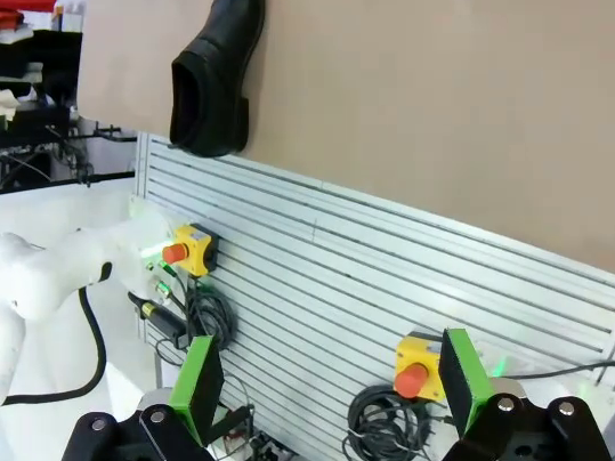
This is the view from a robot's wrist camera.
Please determine whether pixel column 51, row 423 is closer to the camera than pixel column 350, row 320. Format: JSON
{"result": false}

Which sits in front relative to the camera, pixel column 17, row 175 or pixel column 525, row 417? Format: JSON
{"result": "pixel column 525, row 417"}

Let me know whether pixel column 581, row 290 is farther from the camera than 280 mm. Format: JSON
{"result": true}

what's the real distance pixel column 158, row 146 to pixel column 581, row 290
[millimeters] Format: JSON
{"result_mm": 854}

